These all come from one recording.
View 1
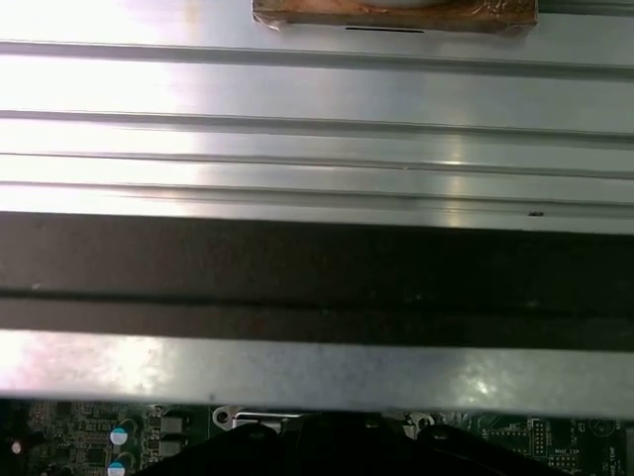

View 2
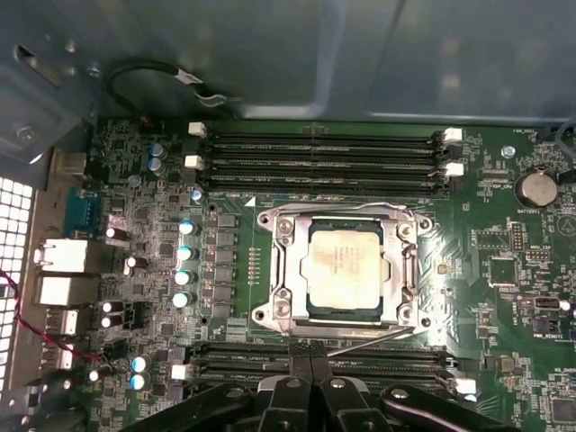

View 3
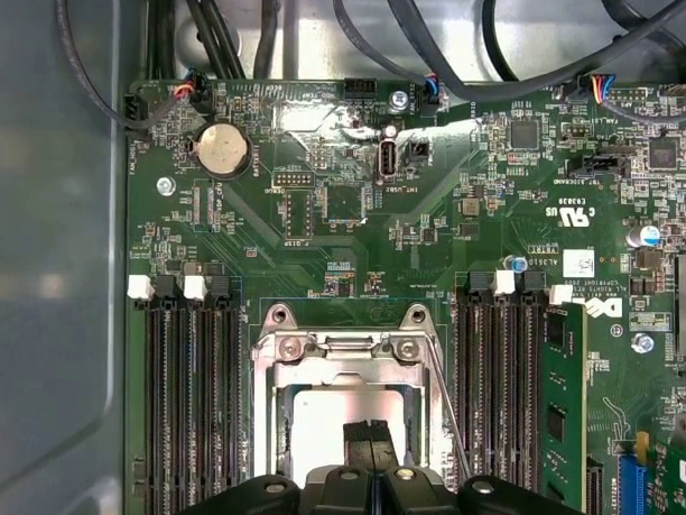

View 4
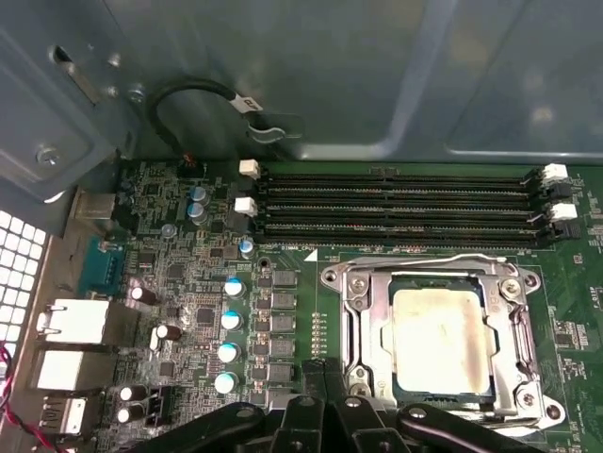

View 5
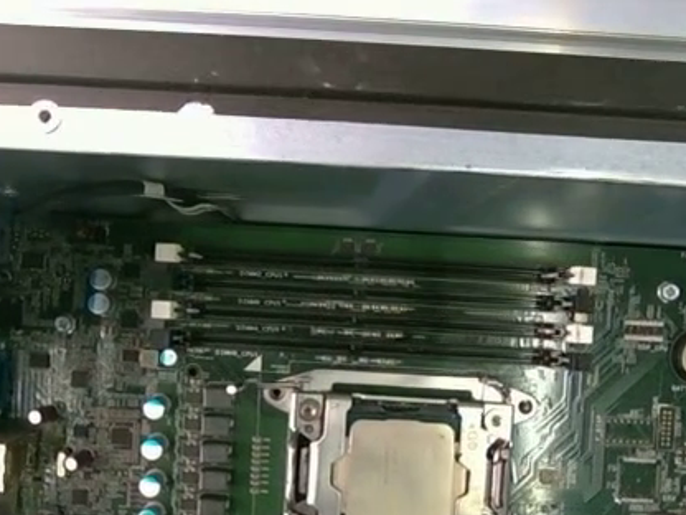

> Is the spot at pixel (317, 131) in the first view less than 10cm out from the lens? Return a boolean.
False
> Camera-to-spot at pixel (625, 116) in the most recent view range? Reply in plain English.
The depth of the spot at pixel (625, 116) in the most recent view is 10.3cm.
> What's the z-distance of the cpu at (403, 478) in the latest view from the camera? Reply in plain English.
Relative to the camera, the cpu at (403, 478) in the latest view sits at a depth of 23.6cm.
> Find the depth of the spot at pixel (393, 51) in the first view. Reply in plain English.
The spot at pixel (393, 51) in the first view is at a depth of 22.2cm.
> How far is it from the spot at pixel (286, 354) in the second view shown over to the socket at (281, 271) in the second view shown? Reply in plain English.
The actual distance between the spot at pixel (286, 354) in the second view shown and the socket at (281, 271) in the second view shown is close to 4.5cm.
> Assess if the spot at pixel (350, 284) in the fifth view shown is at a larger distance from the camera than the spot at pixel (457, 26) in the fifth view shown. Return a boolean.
False
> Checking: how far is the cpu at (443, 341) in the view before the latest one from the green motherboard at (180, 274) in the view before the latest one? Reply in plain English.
Measured in 3D, the distance from the cpu at (443, 341) in the view before the latest one to the green motherboard at (180, 274) in the view before the latest one is 12.4cm.
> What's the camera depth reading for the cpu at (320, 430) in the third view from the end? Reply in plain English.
The cpu at (320, 430) in the third view from the end is at a depth of 17.0cm.
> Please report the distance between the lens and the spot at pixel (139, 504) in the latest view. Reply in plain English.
The spot at pixel (139, 504) in the latest view lies at roughly 23.6cm from the camera.
